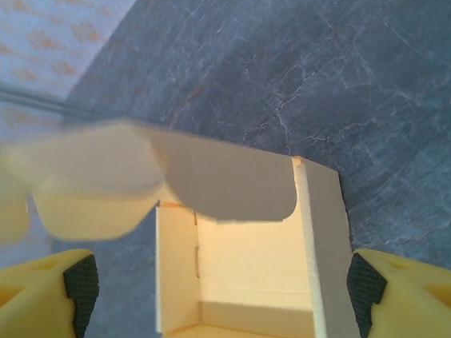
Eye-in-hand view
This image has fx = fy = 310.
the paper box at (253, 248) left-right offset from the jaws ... Right 1 inch.
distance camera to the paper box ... 9 inches.
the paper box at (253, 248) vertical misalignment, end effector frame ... Go 4 inches down.
